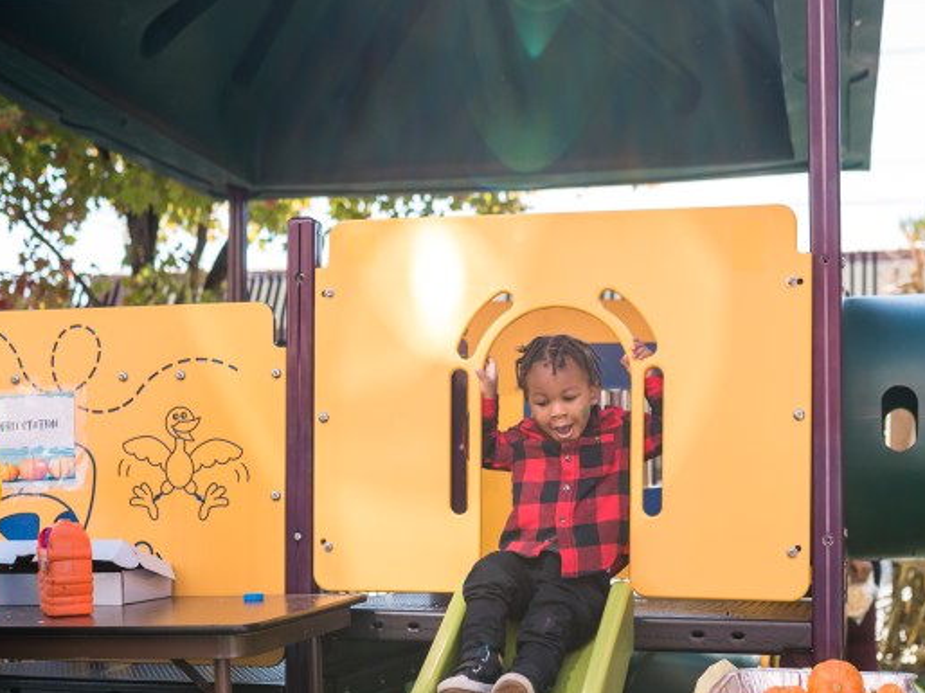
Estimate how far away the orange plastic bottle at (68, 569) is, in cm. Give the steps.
Edges: (62, 518), (66, 619)
Real size ≈ 29.0 cm
Size in pixels = √((66 - 62)² + (619 - 518)²) = 101 px
Focal length ≈ 1280 px
Depth = focal length × real size / size in pixels = 1280 × 29.0 / 101 = 367.5 cm
